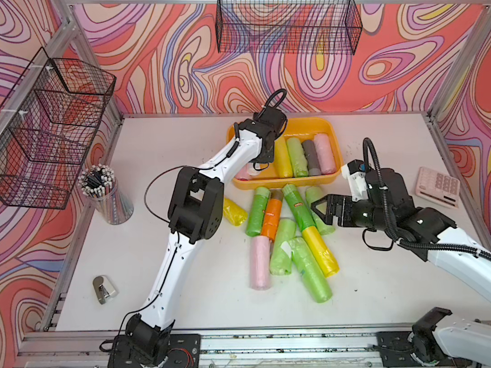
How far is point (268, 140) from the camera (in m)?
0.78
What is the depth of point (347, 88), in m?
1.18
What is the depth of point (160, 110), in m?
1.25
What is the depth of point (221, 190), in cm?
61.1
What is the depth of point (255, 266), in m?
0.83
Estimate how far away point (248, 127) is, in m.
0.78
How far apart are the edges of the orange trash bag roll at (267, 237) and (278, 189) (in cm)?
14.5
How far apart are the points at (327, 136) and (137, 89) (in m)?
0.68
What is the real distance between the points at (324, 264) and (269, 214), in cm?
19.5
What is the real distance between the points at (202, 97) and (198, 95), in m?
0.02
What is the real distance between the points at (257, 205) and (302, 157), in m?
0.22
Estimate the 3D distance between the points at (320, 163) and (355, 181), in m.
0.32
